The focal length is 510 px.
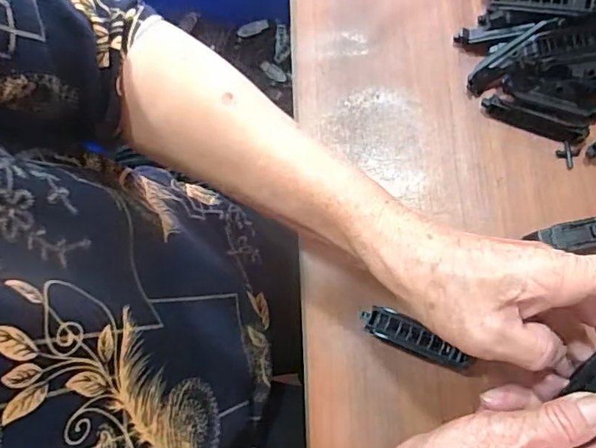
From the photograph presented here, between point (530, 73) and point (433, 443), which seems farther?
point (530, 73)

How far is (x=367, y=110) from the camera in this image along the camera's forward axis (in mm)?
408

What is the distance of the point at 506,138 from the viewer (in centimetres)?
38.4

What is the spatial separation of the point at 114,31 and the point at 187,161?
0.253 ft

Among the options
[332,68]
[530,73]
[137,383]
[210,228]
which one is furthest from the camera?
[210,228]

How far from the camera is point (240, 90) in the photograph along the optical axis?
298 mm

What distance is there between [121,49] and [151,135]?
48 mm

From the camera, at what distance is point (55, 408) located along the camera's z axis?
26.5 cm

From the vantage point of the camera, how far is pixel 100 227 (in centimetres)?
31.1

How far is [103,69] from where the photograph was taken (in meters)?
0.298

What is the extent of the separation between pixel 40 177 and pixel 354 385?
229 millimetres

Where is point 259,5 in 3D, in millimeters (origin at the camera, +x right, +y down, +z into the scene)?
(-56, -363, 883)

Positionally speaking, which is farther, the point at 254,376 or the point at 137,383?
the point at 254,376

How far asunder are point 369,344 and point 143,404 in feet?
0.493

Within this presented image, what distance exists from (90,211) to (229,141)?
0.087m

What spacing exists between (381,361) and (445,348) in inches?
2.01

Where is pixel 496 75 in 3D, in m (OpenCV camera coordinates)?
(0.156, -0.116, 0.380)

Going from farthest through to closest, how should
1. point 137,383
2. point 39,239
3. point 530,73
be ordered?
point 530,73 > point 137,383 > point 39,239

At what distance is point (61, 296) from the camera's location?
27.1cm

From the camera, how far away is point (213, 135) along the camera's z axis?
29.6 centimetres

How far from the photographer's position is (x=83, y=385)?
0.280m

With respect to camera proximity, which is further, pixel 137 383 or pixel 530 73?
pixel 530 73

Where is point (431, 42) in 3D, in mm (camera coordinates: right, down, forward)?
(113, -150, 413)
